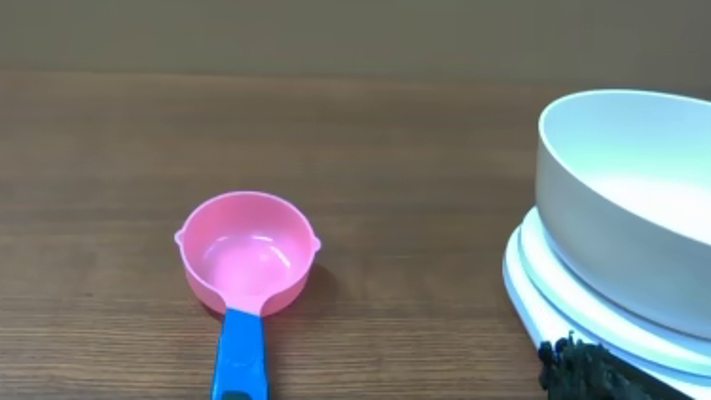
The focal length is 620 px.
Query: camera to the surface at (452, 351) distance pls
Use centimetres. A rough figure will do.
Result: 34
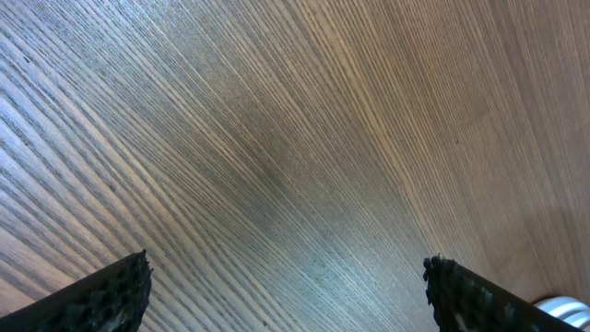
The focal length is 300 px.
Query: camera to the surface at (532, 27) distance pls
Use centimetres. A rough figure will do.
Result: 23
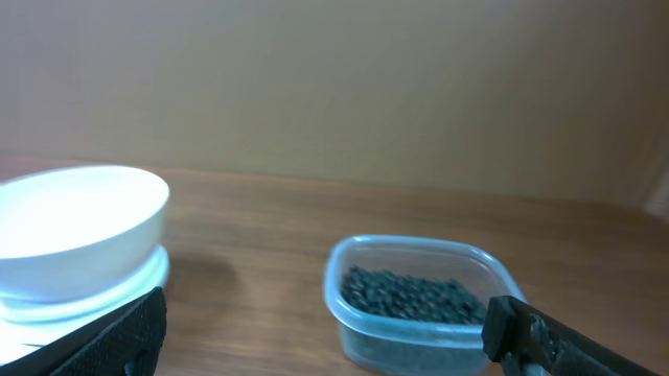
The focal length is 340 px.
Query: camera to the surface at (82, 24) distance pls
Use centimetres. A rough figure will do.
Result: 55
